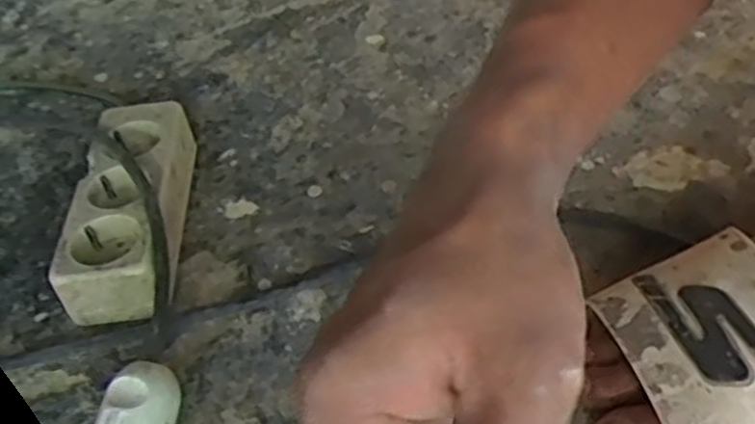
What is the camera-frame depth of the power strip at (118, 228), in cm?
46.1
